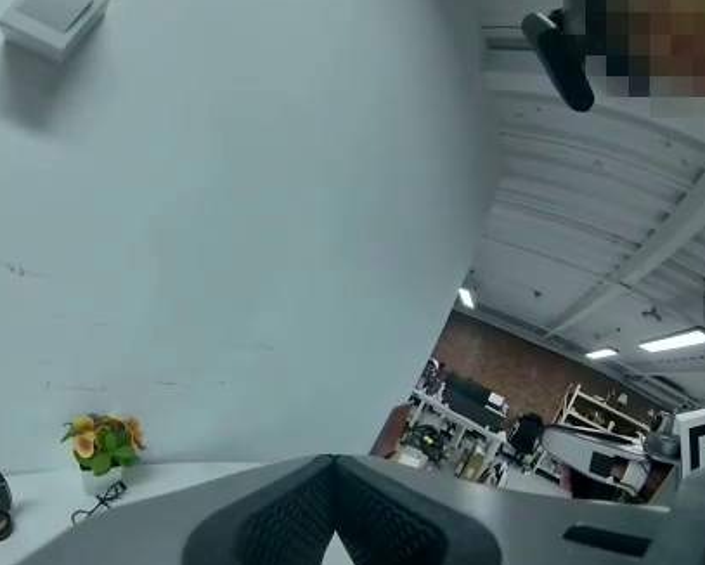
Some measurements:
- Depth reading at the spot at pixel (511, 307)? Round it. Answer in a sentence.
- From where the picture was taken, the spot at pixel (511, 307) is about 465 centimetres away.
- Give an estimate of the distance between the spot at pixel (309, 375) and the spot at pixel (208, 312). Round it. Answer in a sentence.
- The segment joining the spot at pixel (309, 375) and the spot at pixel (208, 312) has a length of 36 centimetres.
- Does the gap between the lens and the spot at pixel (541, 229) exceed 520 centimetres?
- No
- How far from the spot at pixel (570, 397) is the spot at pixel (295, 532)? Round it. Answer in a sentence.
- A straight line from the spot at pixel (295, 532) to the spot at pixel (570, 397) would be 623 centimetres long.
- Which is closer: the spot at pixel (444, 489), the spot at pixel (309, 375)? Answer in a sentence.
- Between the spot at pixel (444, 489) and the spot at pixel (309, 375), the one closer to the camera is the spot at pixel (444, 489).
